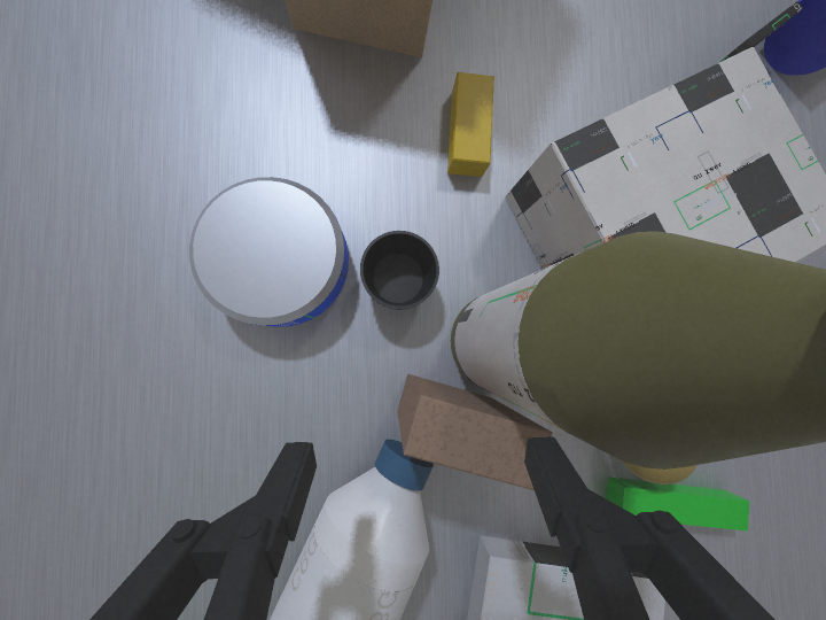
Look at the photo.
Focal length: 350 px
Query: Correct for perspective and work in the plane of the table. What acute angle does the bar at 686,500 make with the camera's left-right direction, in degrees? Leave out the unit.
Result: 8
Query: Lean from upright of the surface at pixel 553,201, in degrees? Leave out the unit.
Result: 0
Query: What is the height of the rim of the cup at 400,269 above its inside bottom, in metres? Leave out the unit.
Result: 0.029
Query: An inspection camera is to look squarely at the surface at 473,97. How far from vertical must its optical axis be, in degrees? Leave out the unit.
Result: 0
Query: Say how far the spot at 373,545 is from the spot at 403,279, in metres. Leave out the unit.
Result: 0.146
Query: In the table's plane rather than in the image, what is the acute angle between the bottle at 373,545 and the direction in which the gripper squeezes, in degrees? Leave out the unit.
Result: 64
